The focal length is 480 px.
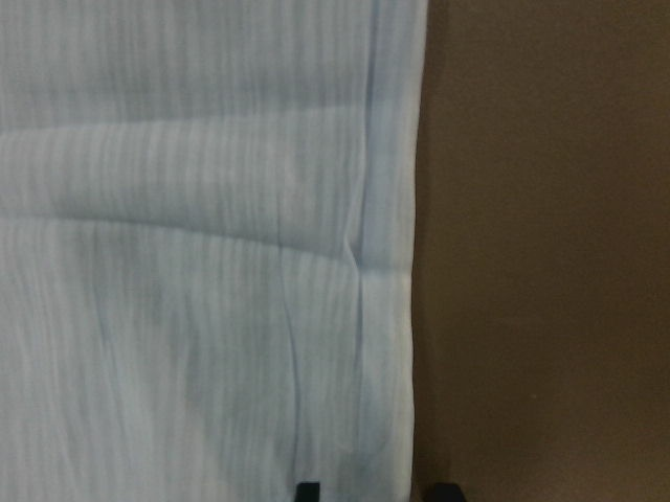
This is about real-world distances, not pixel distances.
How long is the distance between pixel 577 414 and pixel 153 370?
0.433ft

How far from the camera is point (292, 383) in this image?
5.88 inches

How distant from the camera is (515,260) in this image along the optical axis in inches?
5.57

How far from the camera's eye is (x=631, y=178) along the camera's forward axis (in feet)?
0.45

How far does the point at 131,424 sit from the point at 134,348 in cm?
2.6

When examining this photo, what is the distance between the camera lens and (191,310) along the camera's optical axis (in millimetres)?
148

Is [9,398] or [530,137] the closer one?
[530,137]

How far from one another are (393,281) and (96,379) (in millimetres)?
99

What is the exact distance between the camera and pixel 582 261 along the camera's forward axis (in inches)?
5.53

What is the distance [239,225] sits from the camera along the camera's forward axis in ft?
0.47

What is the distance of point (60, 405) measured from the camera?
0.16 m

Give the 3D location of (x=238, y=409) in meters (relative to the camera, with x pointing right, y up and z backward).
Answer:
(-0.031, -0.050, -0.153)

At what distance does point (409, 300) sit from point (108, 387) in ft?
0.33

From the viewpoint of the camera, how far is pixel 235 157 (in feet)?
0.46

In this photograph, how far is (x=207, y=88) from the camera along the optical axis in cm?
13.7

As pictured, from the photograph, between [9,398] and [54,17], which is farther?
[9,398]

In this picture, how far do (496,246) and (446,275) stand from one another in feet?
0.06

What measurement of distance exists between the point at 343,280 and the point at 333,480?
0.215 feet

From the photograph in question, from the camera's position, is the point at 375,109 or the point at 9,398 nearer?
the point at 375,109

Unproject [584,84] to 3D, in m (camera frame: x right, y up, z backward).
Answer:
(0.068, 0.045, -0.132)

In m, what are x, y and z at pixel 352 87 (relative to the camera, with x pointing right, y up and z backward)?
(0.004, 0.045, -0.134)
